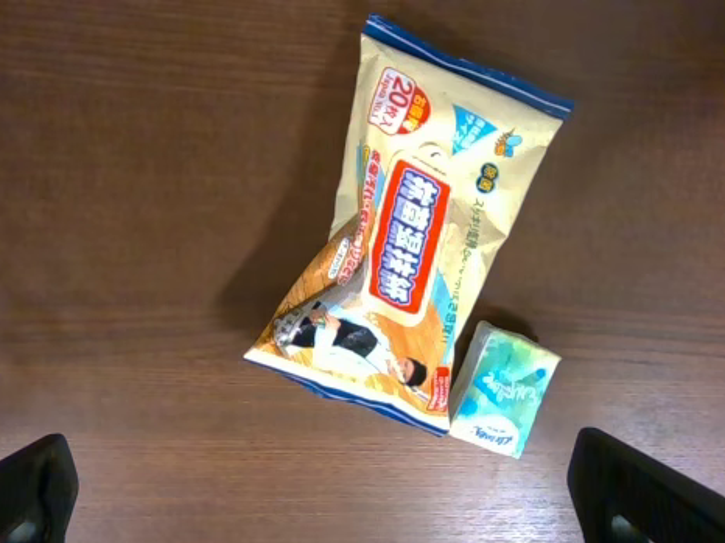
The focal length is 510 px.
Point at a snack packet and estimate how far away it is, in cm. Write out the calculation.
Position in the image: (455, 125)
Endpoints: (341, 399), (469, 63)
Apparent size = √((469 − 341)² + (399 − 63)²) = 360 px
Physical size ≈ 21.6 cm
Depth = focal length × physical size ÷ apparent size = 510 × 21.6 ÷ 360 = 30.6 cm
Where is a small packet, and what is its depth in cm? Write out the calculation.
Position in the image: (506, 371)
Endpoints: (477, 444), (521, 336)
Apparent size = √((521 − 477)² + (444 − 336)²) = 117 px
Physical size ≈ 7.4 cm
Depth = focal length × physical size ÷ apparent size = 510 × 7.4 ÷ 117 = 32.3 cm
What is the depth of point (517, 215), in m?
0.337
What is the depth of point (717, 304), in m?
0.356
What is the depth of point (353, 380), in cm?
30.0
